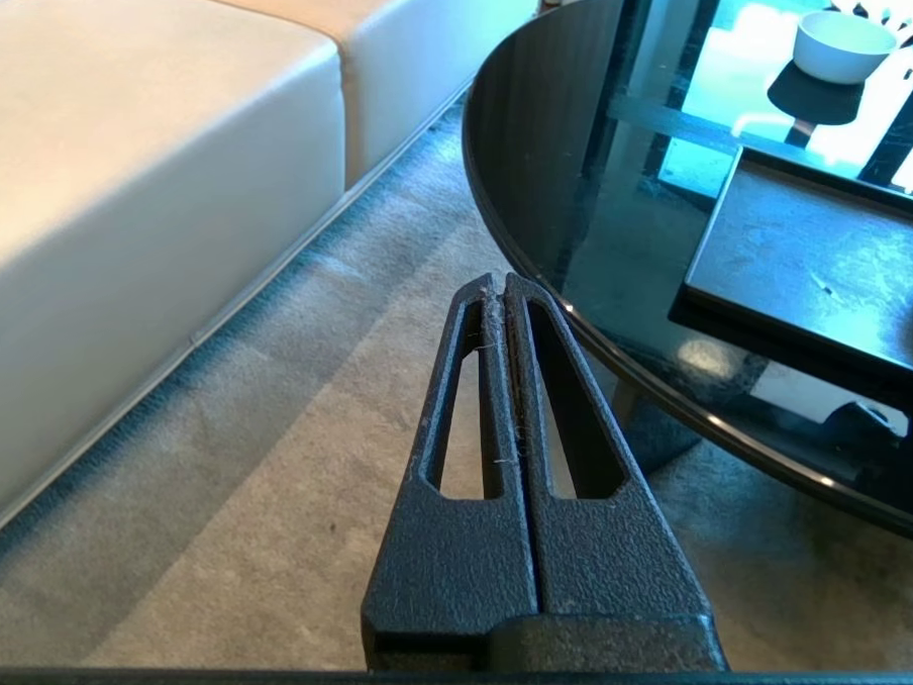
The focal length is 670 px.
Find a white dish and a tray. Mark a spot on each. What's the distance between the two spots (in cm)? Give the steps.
White dish: at (844, 45), depth: about 85.6 cm
Tray: at (813, 285), depth: about 56.0 cm
Difference in the image plane: about 39.6 cm
Depth difference = 85.6 - 56.0 = 29.6 cm
Straight-line distance = sqrt(difference in the image plane^2 + depth difference^2) = sqrt(39.6^2 + 29.6^2) = 49.4 cm
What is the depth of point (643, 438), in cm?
94.4
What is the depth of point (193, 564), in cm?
82.6
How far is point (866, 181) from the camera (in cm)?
68.9
